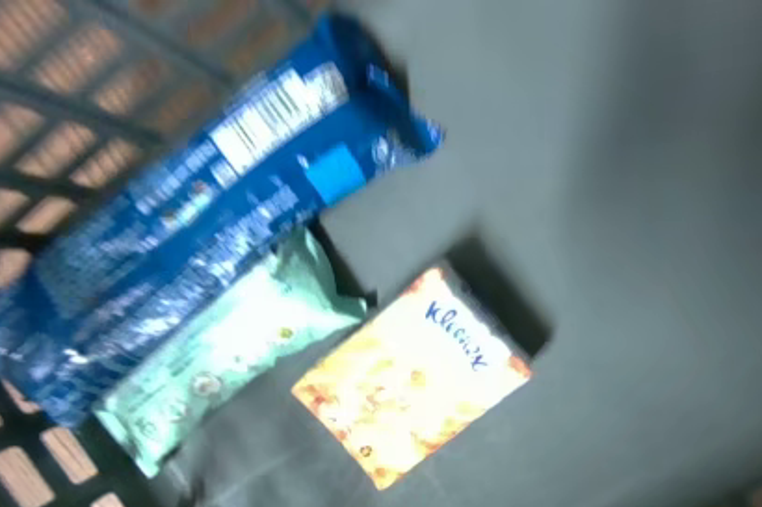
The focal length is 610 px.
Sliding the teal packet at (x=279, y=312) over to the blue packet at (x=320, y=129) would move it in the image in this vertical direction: up.
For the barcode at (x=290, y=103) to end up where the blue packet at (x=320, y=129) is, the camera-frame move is 10 millimeters to the right, 9 millimeters down and 1 millimeter forward.
